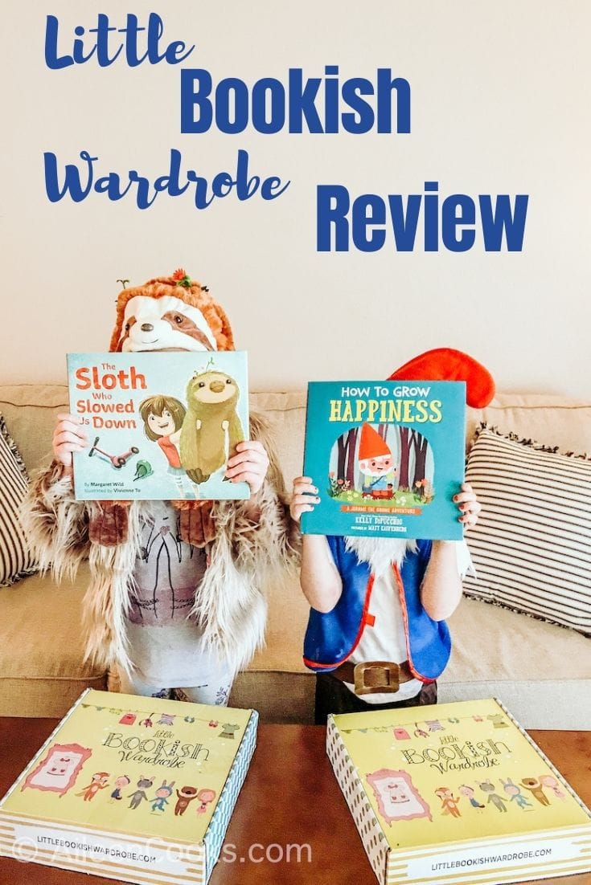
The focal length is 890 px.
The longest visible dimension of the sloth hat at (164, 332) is 0.41 m.
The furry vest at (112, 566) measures 0.38 m across.
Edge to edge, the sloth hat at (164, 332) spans 0.18 m.
